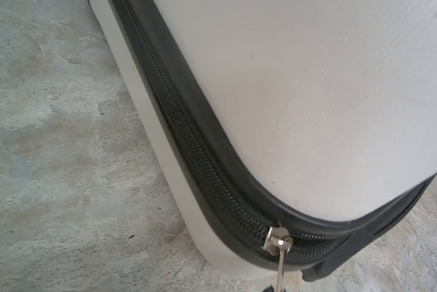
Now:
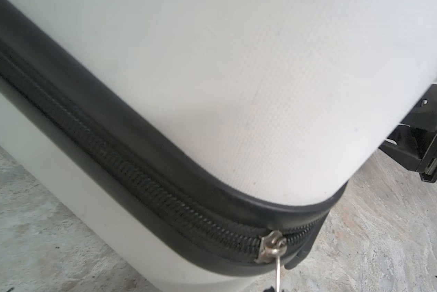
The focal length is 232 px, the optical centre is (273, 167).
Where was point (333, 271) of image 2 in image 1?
[379, 259]
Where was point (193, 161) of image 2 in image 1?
moved
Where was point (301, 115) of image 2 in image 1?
moved
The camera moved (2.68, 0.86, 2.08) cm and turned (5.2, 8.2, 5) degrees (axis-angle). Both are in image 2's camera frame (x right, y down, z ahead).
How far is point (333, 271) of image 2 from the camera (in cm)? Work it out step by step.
Match in image 1: (379, 259)
Lens distortion: small, but non-square pixels can throw off triangulation
Depth ≈ 23.8 cm
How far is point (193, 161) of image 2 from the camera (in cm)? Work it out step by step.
Match in image 1: it moved, so can't triangulate
Depth ≈ 7.0 cm
